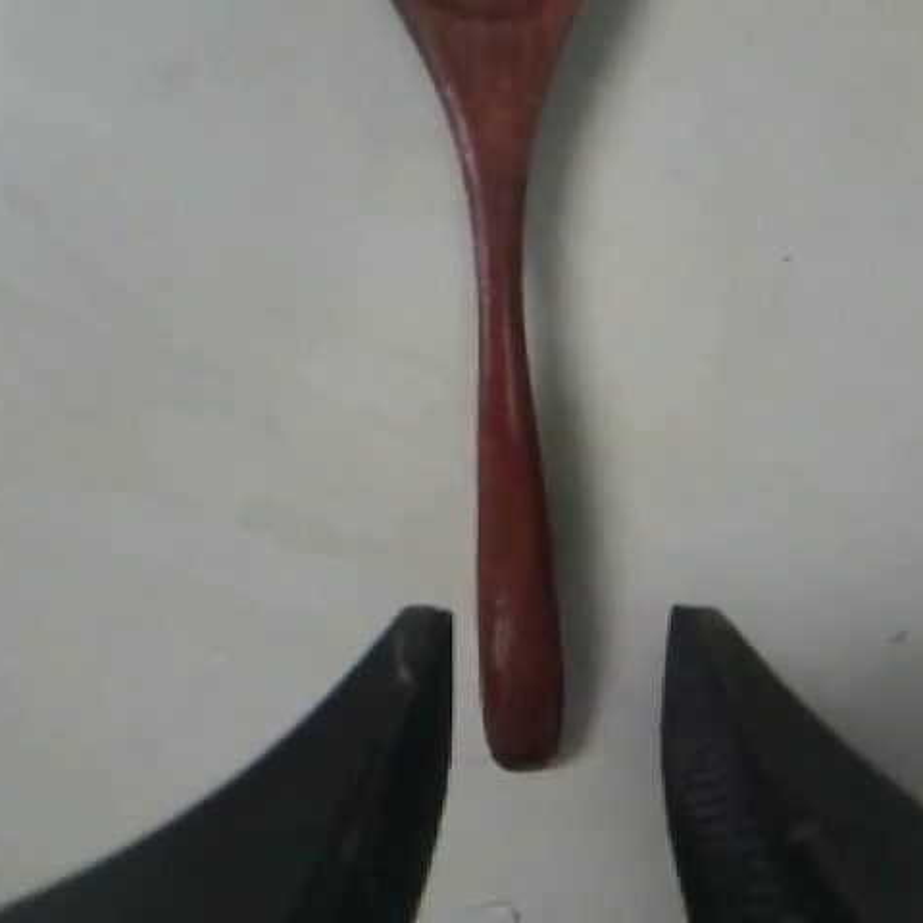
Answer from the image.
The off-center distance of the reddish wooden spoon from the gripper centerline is one centimetre left.
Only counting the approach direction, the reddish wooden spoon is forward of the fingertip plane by five centimetres.
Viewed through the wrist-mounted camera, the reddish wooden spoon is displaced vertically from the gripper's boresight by seven centimetres up.
